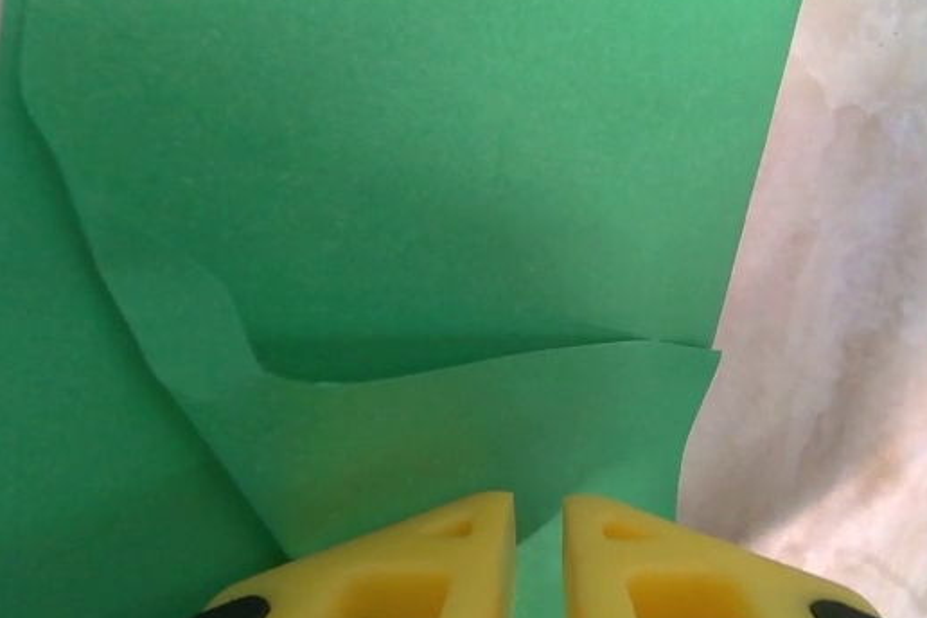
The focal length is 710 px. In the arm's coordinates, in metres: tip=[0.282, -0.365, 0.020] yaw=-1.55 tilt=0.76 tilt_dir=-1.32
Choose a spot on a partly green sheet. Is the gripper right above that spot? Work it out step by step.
Partly green sheet: pixel (403, 108)
Spot straight below the gripper: (523, 515)
Error right in the image ≈ -0.016 m
Error up in the image ≈ 0.054 m
Image right, in the arm's axes = (cos(yaw), sin(yaw)) = (cos(-1.55), sin(-1.55)) = (0.021, -1.000)
Image up, in the arm's axes = (-sin(yaw), cos(yaw)) = (1.000, 0.021)
Move = error right × image right + error up × image up = -0.016 × (0.021, -1.000) + 0.054 × (1.000, 0.021) = (0.054, 0.017) m
Goal = tip + move = (0.282, -0.365) + (0.054, 0.017) = (0.336, -0.348) m
Length of the move = √(0.054² + 0.017²) = 0.057 m
Lined up (within 0.02 m)? 0.057 ≥ 0.02, so no
